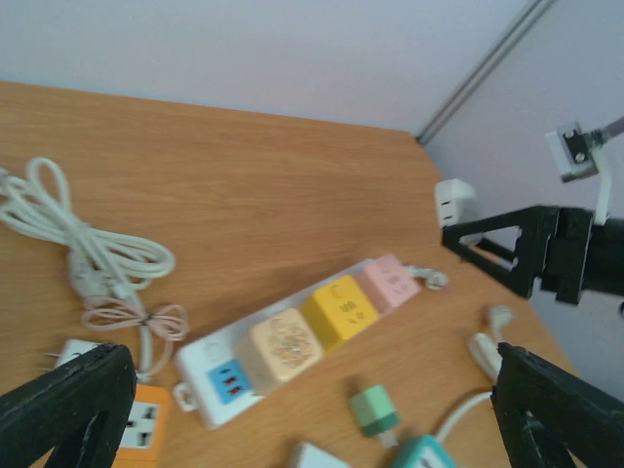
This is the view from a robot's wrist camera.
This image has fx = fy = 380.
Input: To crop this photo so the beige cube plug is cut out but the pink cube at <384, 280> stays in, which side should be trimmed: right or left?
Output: left
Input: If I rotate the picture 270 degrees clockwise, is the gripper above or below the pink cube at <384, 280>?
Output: below
